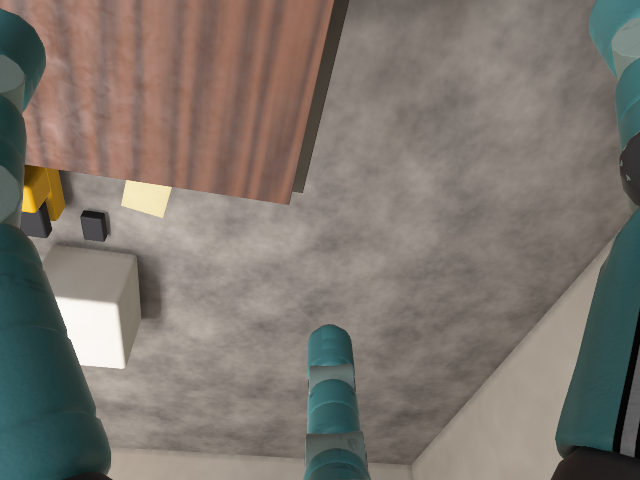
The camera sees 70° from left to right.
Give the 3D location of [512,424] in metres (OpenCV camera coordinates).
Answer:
(1.153, 1.105, 2.735)

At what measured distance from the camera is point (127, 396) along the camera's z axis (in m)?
3.085

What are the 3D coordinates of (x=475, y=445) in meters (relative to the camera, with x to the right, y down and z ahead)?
(1.052, 1.390, 3.089)

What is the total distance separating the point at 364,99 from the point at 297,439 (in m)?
2.877

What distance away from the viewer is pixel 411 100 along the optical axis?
167.9 cm

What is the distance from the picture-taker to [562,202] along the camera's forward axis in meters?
2.030

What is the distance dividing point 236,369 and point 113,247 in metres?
1.172

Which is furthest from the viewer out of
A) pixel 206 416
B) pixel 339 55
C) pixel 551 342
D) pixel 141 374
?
pixel 206 416

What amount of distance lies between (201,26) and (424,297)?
79.44 inches

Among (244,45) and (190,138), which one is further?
(190,138)

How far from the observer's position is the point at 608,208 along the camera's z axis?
81.16 inches

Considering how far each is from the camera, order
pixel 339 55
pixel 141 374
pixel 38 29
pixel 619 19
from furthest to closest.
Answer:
pixel 141 374 → pixel 339 55 → pixel 38 29 → pixel 619 19

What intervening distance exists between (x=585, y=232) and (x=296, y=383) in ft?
6.332

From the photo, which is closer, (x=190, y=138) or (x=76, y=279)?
(x=190, y=138)

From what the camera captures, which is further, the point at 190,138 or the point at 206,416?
the point at 206,416

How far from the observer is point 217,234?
210.4cm

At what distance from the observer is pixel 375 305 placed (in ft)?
8.172

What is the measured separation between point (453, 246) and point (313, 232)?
0.682 meters

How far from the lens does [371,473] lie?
12.817 ft

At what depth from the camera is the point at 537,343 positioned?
2.616 metres

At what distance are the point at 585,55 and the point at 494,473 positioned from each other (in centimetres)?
244.7

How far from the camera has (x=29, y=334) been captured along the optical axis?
57 mm

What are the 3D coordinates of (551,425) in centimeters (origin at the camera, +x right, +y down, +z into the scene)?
(122.5, 98.1, 241.6)
